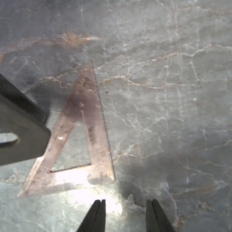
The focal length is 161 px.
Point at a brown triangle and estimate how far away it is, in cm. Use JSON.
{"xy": [92, 132], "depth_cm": 12.3}
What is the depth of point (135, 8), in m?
0.119
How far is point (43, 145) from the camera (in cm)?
8.6
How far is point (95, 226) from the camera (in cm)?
7.8
